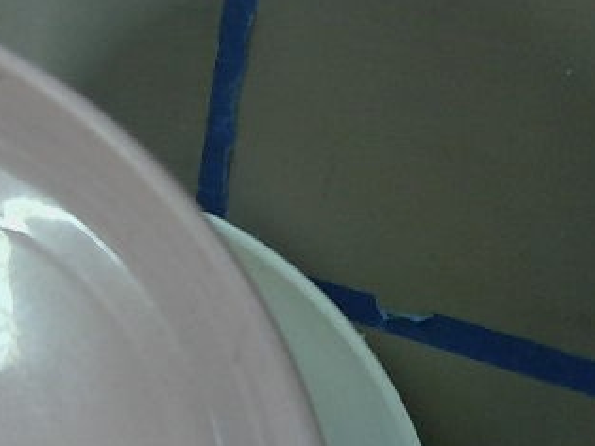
How far from the spot at pixel column 212, row 373 is the spot at pixel column 335, row 414 (cm)? Number only.
=> 9.0
Can you tell how far the spot at pixel column 433, row 284 is from the camera (cm)? Number only.
=> 24.0
Tell me how far into the scene the spot at pixel column 178, row 295 sits, measured from the camera. Use cm. Number only.
=> 16.4
depth of the spot at pixel column 34, row 210
Use cm. Number only.
=> 17.5
What's the length of the vector from the spot at pixel column 178, row 295 to the spot at pixel column 433, row 284 (cm)? Number only.
=> 9.6
